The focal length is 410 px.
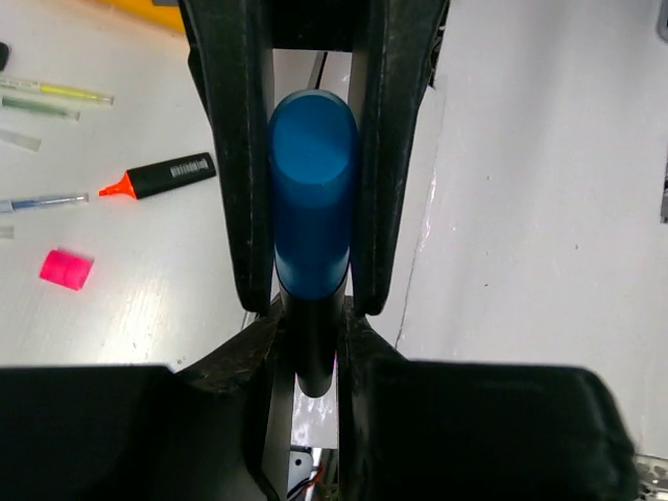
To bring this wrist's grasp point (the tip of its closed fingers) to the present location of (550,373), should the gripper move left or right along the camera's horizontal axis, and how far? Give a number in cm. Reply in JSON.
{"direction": "right", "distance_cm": 2.4}

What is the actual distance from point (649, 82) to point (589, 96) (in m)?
0.12

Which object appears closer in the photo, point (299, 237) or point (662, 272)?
point (299, 237)

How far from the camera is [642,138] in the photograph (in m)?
0.57

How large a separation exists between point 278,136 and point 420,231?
39.2cm

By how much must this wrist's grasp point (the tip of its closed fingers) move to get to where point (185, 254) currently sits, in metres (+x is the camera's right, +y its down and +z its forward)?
(-0.130, -0.017, 0.225)

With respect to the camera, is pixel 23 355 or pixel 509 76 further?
pixel 509 76

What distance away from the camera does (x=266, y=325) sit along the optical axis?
0.349 feet

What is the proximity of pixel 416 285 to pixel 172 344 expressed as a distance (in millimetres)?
251

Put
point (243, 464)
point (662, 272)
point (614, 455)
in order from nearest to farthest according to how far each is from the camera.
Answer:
point (614, 455) < point (243, 464) < point (662, 272)

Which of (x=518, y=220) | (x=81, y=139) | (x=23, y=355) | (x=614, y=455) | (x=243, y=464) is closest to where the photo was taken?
(x=614, y=455)

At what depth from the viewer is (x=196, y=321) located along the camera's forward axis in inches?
14.66

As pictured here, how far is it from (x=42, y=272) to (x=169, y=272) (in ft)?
0.32

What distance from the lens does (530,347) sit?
0.48 m

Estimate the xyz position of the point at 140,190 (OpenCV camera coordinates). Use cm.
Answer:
(-16.8, -5.6, 35.5)

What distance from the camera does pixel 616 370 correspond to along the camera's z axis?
0.52m

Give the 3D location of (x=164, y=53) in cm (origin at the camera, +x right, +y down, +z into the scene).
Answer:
(-16.1, -19.0, 38.4)

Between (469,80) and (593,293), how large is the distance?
310 mm

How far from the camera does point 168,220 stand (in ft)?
1.22

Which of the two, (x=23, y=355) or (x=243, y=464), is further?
(x=23, y=355)

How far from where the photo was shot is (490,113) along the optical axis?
494 mm

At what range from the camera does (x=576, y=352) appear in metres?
0.50

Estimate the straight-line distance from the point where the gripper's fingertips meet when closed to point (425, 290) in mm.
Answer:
315

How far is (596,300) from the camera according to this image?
1.702 feet

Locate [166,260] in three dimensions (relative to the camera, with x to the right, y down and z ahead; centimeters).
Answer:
(-15.1, 0.5, 36.9)

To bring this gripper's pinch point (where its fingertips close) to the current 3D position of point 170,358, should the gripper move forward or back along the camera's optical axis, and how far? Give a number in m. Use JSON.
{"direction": "forward", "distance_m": 0.214}

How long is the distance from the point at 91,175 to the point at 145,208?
5.2 centimetres
